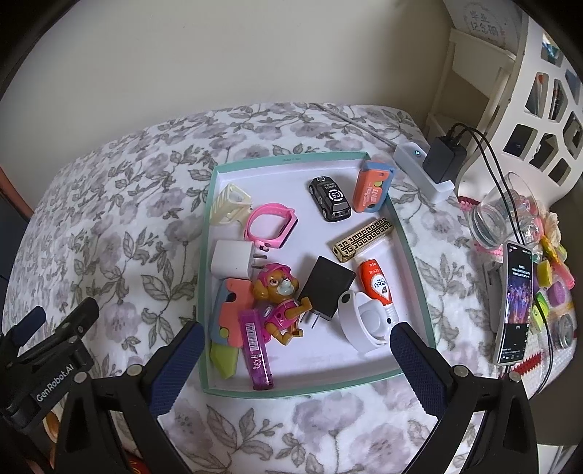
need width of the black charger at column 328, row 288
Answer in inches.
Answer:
Somewhere near 1.4 inches.
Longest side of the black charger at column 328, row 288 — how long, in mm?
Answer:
Approximately 53 millimeters.
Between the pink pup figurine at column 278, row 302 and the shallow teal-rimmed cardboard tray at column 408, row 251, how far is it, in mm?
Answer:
About 151 millimeters, straight-line.
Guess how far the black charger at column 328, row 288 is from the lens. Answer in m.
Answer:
The depth is 0.210 meters.
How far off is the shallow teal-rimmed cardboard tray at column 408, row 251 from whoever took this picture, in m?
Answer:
Close to 0.228 meters.
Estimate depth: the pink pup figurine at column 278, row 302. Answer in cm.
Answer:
Around 20.7 centimeters.
